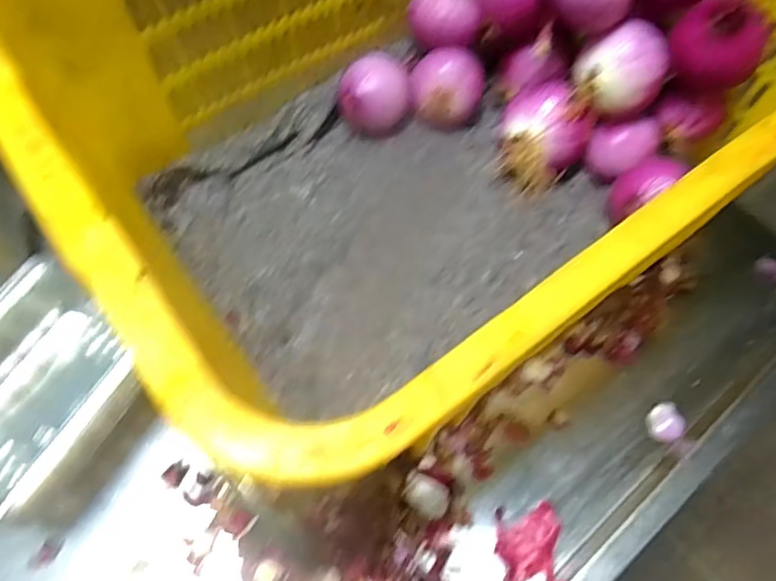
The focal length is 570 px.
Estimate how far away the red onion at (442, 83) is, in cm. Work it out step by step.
Opposite edges: (447, 47), (447, 129)
True size ≈ 9.0 cm
Size in pixels = 129 − 47 = 82 px
Depth = focal length × true size / size in pixels = 570 × 9.0 / 82 = 62.6 cm
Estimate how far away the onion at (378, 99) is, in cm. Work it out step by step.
Opposite edges: (373, 51), (373, 136)
True size ≈ 9.3 cm
Size in pixels = 136 − 51 = 85 px
Depth = focal length × true size / size in pixels = 570 × 9.3 / 85 = 62.4 cm
